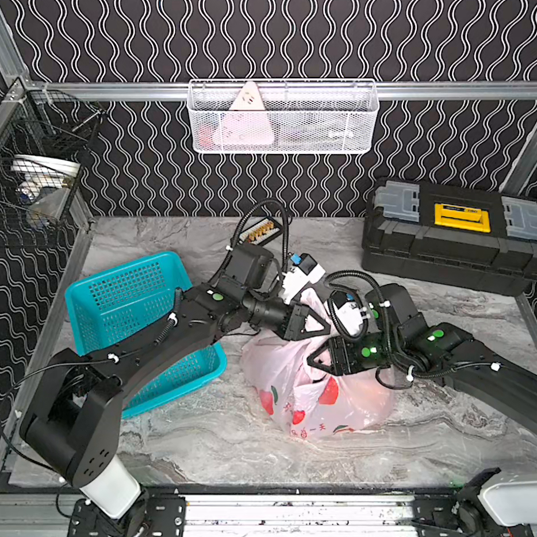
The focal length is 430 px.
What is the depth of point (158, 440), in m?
0.855
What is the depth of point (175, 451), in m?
0.844
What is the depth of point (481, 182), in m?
1.163
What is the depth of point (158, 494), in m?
0.791
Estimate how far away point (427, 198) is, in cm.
103.6
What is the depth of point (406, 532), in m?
0.753
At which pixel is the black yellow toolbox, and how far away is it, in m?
(510, 235), 0.952 m
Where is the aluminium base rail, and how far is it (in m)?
(246, 522), 0.769 m
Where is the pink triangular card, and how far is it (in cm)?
(233, 128), 88.9 cm
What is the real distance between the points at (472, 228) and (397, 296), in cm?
43.9
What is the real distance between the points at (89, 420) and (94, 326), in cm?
57.9
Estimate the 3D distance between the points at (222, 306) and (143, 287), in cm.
47.4
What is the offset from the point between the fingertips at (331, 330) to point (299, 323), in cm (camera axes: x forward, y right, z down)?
-3.9, -6.0, -1.8
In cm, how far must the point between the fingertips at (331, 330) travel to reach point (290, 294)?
10.8
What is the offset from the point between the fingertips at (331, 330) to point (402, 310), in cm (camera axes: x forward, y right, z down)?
-10.7, 9.3, -4.7
